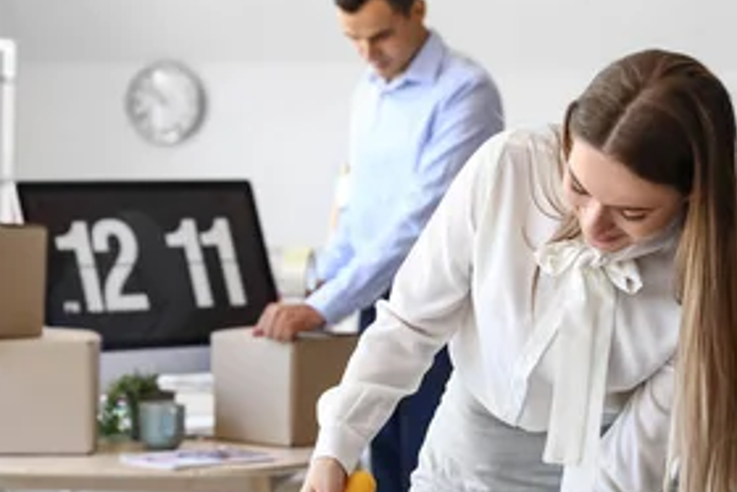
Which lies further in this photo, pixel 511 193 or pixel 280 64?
pixel 280 64

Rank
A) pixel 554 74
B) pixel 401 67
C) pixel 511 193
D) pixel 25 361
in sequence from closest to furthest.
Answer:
pixel 511 193
pixel 25 361
pixel 401 67
pixel 554 74

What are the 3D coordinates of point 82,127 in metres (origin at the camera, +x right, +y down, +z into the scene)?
(-1.01, -0.42, 8.14)

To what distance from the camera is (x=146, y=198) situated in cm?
433

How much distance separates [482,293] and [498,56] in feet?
18.0

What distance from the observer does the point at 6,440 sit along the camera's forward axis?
12.5 feet

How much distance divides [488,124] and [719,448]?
7.35 ft

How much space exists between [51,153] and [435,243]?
576 cm

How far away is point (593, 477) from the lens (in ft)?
8.14

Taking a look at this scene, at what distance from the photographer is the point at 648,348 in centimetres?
250

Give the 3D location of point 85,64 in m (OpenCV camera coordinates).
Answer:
(-1.00, -0.64, 8.14)

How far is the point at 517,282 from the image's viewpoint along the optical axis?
251 centimetres

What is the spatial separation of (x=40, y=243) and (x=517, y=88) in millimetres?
4219

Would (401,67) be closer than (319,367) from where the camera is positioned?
No

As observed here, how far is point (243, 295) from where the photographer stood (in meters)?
4.36

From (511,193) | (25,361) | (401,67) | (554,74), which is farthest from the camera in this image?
(554,74)

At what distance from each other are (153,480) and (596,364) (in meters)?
1.53

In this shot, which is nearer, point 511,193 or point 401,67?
point 511,193

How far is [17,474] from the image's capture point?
3.72 metres

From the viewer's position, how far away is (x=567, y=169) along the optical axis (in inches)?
96.0

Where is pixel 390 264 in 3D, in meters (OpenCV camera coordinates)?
(0.04, 0.04, 4.45)

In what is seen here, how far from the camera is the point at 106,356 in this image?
13.9ft

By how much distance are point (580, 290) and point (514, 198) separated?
14 centimetres
